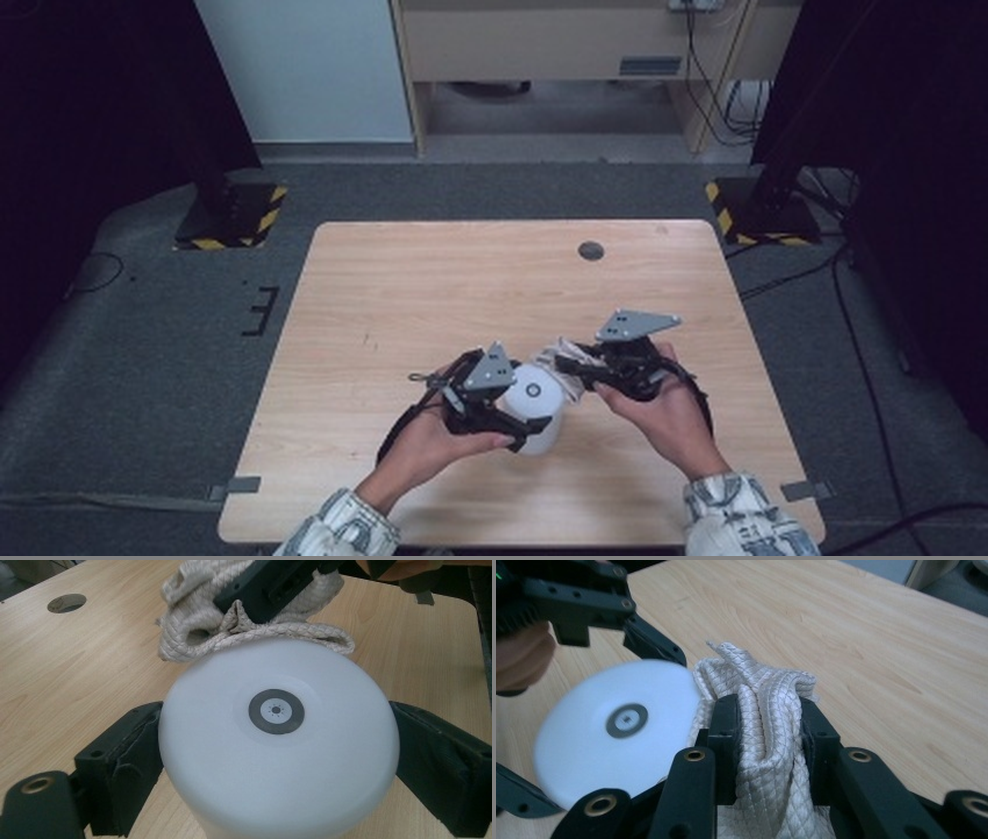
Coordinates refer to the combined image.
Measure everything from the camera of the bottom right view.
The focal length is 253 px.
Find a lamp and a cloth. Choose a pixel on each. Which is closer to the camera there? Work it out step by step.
Lamp: at (615, 728), depth ~ 11.4 cm
Cloth: at (760, 734), depth ~ 8.7 cm
Depths: 8.7 < 11.4
Closer to the camera: cloth
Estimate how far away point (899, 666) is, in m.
0.29
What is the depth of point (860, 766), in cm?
6.4
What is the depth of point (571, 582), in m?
0.13
